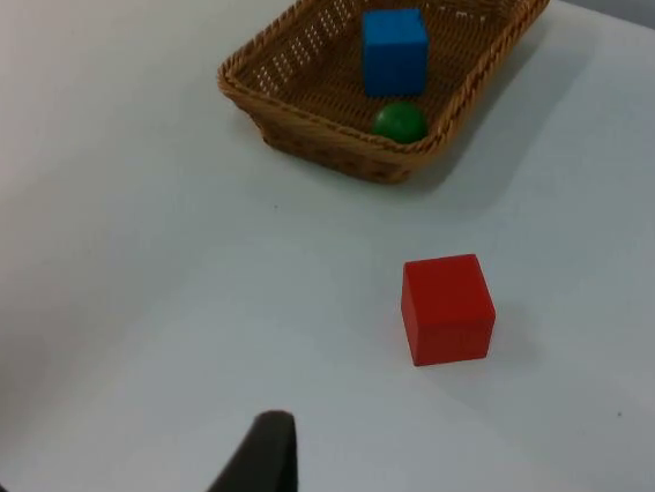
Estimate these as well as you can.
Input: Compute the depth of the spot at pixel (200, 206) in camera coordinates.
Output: 558 millimetres
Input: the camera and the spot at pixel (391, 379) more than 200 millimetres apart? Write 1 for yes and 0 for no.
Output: 1
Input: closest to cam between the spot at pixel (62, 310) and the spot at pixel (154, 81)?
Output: the spot at pixel (62, 310)
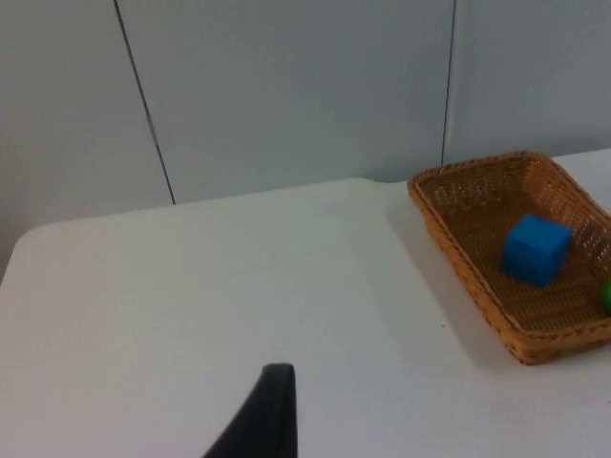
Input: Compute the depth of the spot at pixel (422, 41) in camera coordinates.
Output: 745 millimetres
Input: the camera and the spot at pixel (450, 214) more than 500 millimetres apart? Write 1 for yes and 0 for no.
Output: 1
